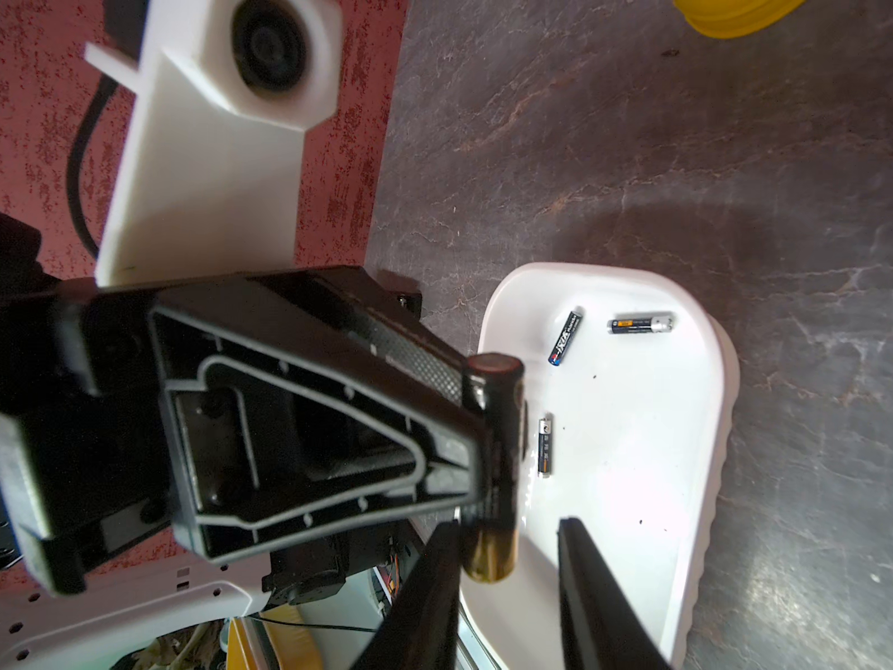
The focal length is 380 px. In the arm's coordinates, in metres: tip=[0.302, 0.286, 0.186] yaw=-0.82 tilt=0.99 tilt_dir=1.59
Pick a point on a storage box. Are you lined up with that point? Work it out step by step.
Storage box: pixel (641, 463)
Going straight down, the gripper lands at: (505, 542)
Error right in the picture ≈ -0.057 m (measured parallel to the ground, though from here the point appears right of the landing spot)
Error up in the picture ≈ -0.011 m (measured parallel to the ground, though from here the point appears above the landing spot)
Picture right, in the arm's axes = (cos(yaw), sin(yaw)) = (cos(-0.82), sin(-0.82)) = (0.682, -0.731)
Picture up, in the arm's axes = (-sin(yaw), cos(yaw)) = (0.731, 0.682)
Move = error right × picture right + error up × picture up = -0.057 × (0.682, -0.731) + (-0.011) × (0.731, 0.682) = (-0.047, 0.034) m
Goal = tip + move = (0.302, 0.286) + (-0.047, 0.034) = (0.255, 0.320) m
Distance to move = √((-0.047)² + 0.034²) = 0.058 m
Lined up (within 0.02 m)? 0.058 ≥ 0.02, so no
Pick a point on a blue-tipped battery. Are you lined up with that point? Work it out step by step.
Blue-tipped battery: pixel (565, 338)
Going straight down, the gripper lands at: (505, 542)
Error right in the picture ≈ -0.109 m (measured parallel to the ground, though from here the point appears right of the landing spot)
Error up in the picture ≈ 0.069 m
Picture right, in the arm's axes = (cos(yaw), sin(yaw)) = (cos(-0.82), sin(-0.82)) = (0.682, -0.731)
Picture up, in the arm's axes = (-sin(yaw), cos(yaw)) = (0.731, 0.682)
Move = error right × picture right + error up × picture up = -0.109 × (0.682, -0.731) + 0.069 × (0.731, 0.682) = (-0.024, 0.127) m
Goal = tip + move = (0.302, 0.286) + (-0.024, 0.127) = (0.278, 0.413) m
Distance to move = √((-0.024)² + 0.127²) = 0.129 m
Lined up (within 0.02 m)? 0.129 ≥ 0.02, so no
